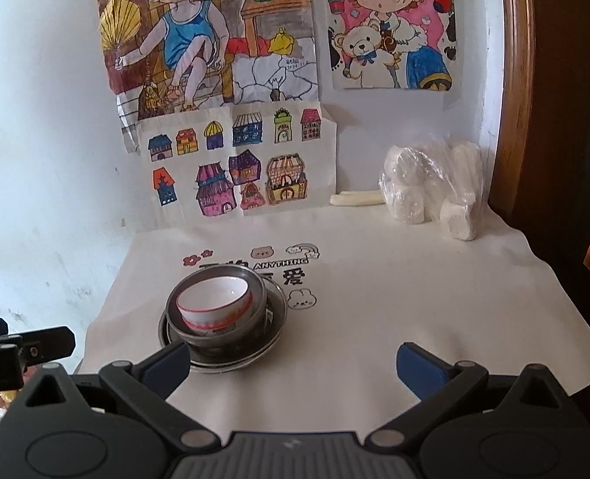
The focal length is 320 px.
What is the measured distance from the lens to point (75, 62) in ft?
1.428

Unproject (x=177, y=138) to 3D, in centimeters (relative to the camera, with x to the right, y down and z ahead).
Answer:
(-21.9, -19.2, 55.8)

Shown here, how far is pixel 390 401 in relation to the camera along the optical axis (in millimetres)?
305

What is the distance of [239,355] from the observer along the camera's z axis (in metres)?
0.338

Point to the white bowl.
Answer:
(215,297)

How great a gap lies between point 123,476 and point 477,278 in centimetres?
51.4

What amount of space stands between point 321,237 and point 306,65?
1.034ft

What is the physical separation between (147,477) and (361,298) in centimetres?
42.1

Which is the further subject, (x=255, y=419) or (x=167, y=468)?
(x=255, y=419)

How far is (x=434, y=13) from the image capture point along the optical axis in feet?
1.541

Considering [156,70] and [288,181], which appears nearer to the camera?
[156,70]

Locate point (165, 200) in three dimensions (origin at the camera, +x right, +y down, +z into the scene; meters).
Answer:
(-0.264, -0.082, 0.622)

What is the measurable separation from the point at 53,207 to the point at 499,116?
98.4 centimetres

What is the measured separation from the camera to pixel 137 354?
0.380 m

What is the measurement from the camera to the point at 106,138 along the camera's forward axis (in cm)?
53.3

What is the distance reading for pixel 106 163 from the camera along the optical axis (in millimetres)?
559

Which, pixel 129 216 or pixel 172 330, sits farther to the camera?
pixel 129 216

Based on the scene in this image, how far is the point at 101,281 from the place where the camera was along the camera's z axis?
27.82 inches
